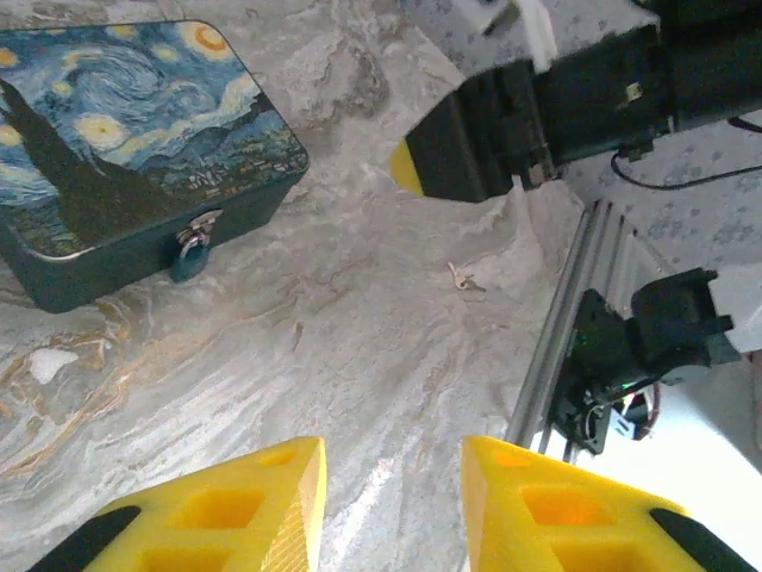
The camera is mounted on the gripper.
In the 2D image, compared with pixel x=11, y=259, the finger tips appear lower.
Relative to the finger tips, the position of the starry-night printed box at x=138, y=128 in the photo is higher.
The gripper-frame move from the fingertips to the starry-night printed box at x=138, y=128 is 14.2 cm left, 4.0 cm up and 20.0 cm forward.
